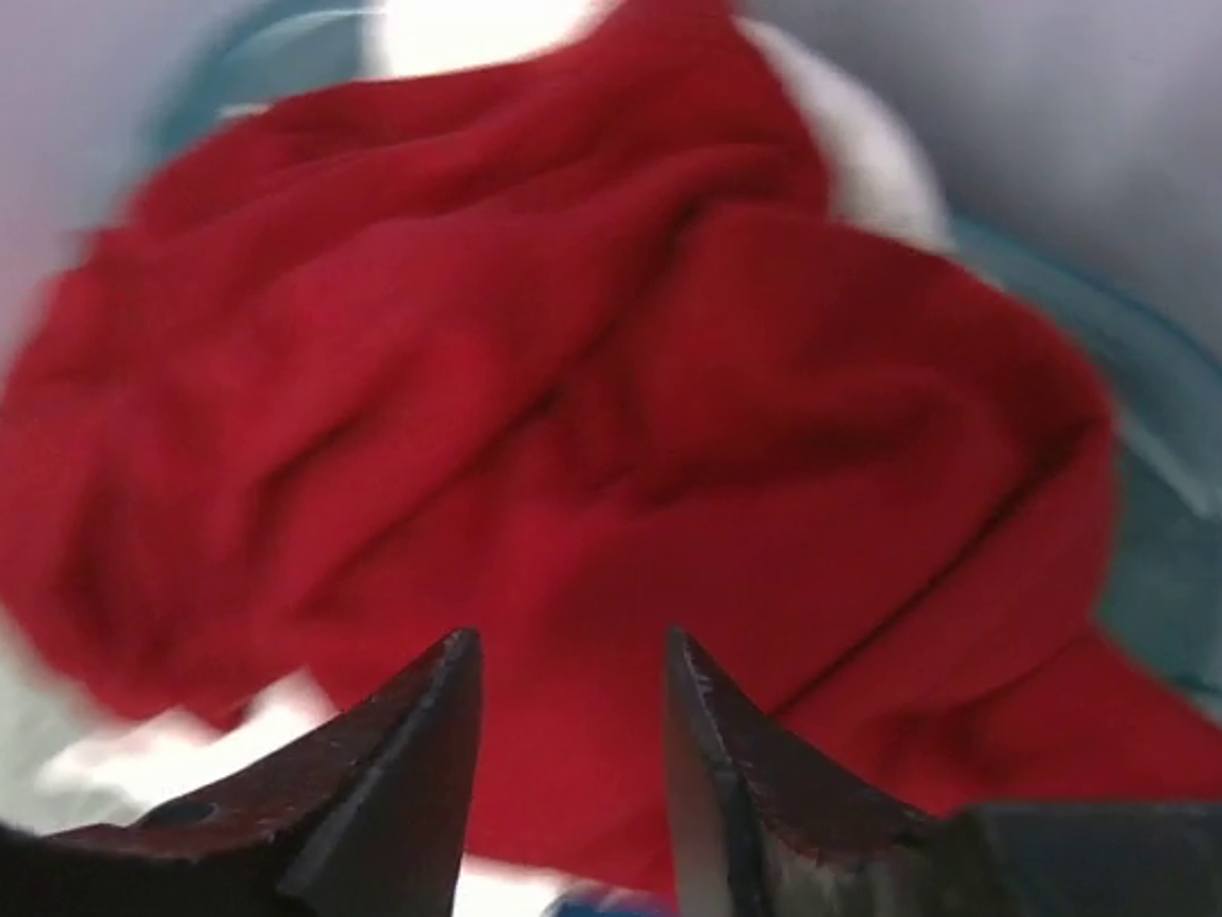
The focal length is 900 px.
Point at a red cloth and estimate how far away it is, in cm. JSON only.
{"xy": [518, 352], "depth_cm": 19.9}
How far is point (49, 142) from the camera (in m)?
0.28
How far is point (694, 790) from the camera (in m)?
0.10
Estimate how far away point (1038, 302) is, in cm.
23.0
